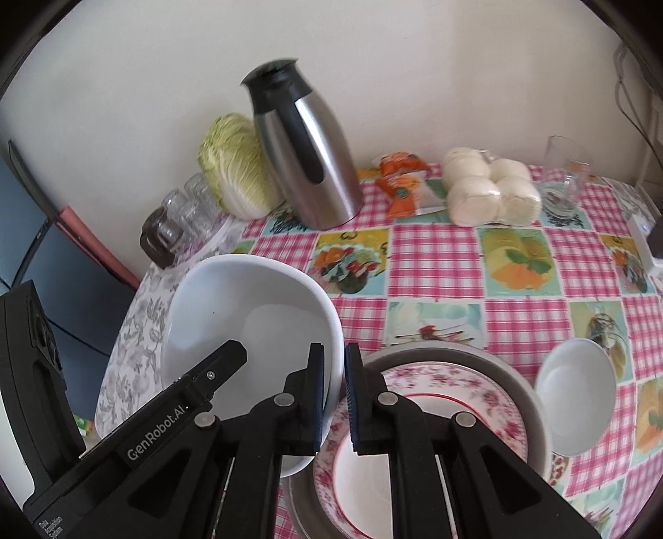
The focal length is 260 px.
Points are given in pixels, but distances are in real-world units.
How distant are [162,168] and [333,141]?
0.574 metres

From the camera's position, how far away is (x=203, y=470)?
4.7 cm

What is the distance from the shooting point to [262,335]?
0.166 metres

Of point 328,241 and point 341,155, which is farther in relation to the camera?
point 328,241

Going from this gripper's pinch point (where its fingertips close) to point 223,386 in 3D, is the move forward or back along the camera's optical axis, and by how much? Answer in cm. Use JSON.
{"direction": "forward", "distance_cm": 2.5}

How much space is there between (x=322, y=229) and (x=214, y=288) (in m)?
0.298

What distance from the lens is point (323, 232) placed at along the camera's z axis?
16.28 inches

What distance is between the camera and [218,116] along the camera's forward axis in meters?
0.432

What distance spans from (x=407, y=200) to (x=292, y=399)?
334mm

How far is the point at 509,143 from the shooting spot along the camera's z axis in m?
0.360

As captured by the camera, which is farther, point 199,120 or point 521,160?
point 199,120

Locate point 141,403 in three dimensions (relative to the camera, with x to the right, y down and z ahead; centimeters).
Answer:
(-35.1, 21.9, 33.7)

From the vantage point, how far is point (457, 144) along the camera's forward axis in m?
0.409

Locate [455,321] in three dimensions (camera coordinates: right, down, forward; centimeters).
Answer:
(14.4, 4.1, 26.5)

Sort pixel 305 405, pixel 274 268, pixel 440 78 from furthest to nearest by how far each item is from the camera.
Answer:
pixel 440 78, pixel 274 268, pixel 305 405

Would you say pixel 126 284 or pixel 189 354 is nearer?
pixel 189 354

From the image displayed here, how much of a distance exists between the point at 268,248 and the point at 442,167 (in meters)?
0.321

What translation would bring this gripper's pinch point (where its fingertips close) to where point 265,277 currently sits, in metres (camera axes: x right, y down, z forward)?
(-0.035, -0.041, 0.001)

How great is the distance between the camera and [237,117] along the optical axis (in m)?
0.328

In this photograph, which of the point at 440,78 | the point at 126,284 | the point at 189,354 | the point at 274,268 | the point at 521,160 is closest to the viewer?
the point at 274,268

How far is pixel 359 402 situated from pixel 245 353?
0.105 meters

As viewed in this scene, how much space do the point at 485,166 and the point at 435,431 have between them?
37.0 cm

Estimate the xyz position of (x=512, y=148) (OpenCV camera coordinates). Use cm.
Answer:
(37.7, -28.3, 36.6)

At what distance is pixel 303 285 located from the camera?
0.371ft

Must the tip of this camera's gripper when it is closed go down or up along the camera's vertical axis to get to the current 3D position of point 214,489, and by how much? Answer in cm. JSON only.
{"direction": "down", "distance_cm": 2.0}

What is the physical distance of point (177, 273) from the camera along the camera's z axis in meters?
0.499

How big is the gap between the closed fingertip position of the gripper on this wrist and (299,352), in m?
0.035
